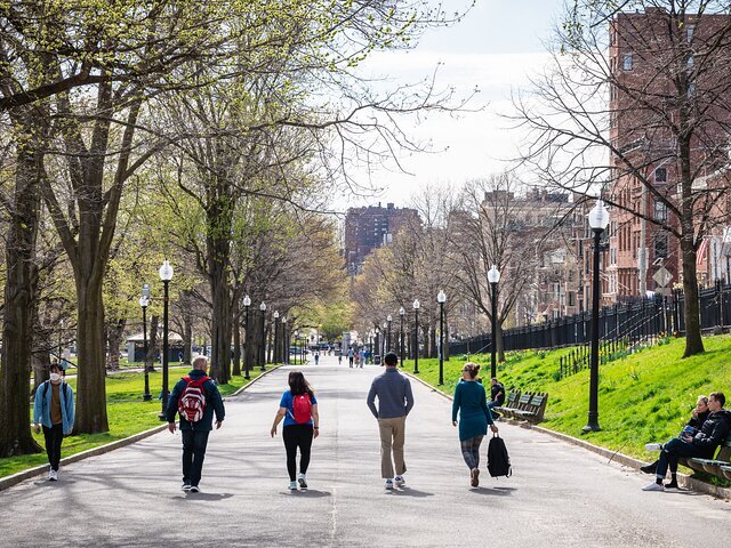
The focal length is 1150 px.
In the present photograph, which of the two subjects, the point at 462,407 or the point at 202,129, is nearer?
the point at 462,407

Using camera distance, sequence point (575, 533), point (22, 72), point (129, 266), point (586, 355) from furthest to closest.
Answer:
point (129, 266) → point (586, 355) → point (22, 72) → point (575, 533)

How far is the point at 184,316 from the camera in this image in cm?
7408

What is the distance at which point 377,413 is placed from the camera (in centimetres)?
1553

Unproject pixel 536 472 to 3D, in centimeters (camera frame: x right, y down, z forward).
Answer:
(265, 308, 1790)

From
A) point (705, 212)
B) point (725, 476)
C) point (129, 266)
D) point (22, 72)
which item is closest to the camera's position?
point (725, 476)

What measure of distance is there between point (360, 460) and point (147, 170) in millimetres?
20280

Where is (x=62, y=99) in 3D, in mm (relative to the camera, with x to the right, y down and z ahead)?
(-5325, -3058, 20303)

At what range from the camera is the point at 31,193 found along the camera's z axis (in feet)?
70.7

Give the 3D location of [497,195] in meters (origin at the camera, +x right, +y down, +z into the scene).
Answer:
(7.44, -4.41, 65.01)

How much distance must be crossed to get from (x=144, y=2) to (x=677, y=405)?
12868 mm

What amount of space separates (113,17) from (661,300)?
2694 centimetres

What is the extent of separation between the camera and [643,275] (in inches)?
2228

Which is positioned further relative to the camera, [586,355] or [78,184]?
[586,355]

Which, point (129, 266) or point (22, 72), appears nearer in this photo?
point (22, 72)

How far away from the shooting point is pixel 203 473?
57.9ft

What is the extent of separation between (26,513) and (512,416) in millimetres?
19101

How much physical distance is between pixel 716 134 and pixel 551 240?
145 ft

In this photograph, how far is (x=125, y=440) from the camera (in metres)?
24.8

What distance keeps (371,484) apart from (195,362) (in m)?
2.95

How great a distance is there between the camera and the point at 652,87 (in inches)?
1296

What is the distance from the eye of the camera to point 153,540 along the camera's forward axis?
10819mm

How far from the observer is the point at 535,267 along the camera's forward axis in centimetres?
6899
